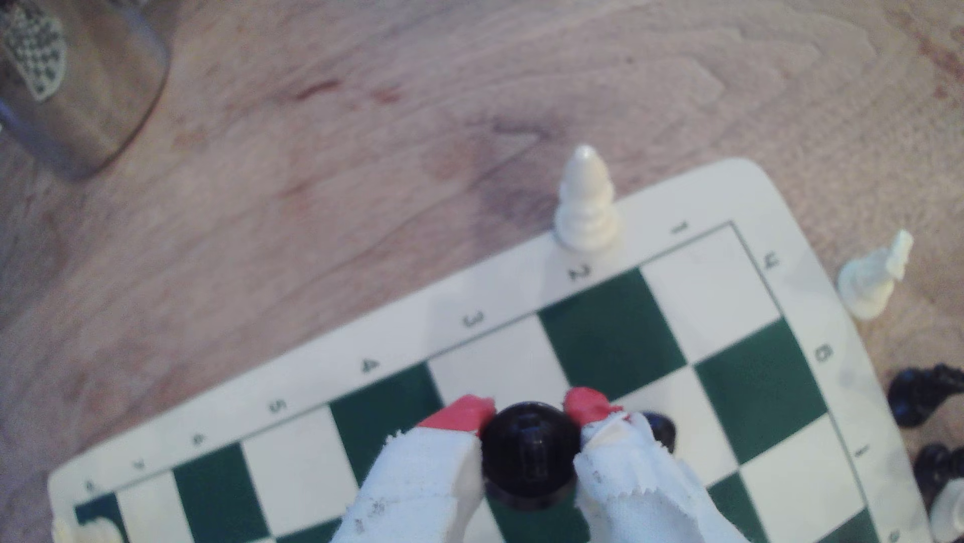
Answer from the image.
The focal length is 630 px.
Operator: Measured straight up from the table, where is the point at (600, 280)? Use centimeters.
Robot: ~0.0 centimetres.
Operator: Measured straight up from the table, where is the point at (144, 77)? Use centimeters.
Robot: ~1.6 centimetres.
